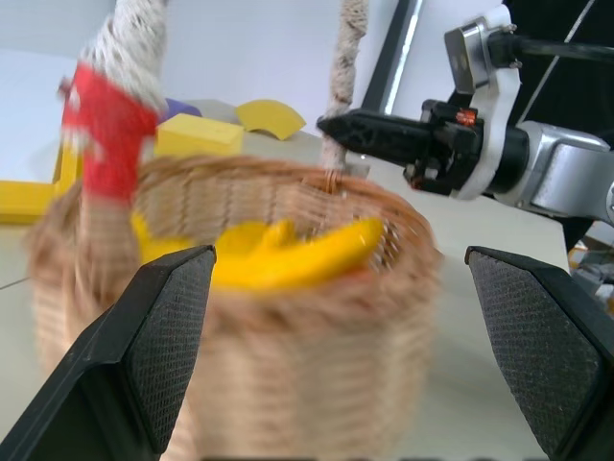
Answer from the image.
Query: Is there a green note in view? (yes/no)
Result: No.
Query: How far is the basket at x=289, y=354 from where the picture was taken? A rough figure will do.
Result: About 13 centimetres.
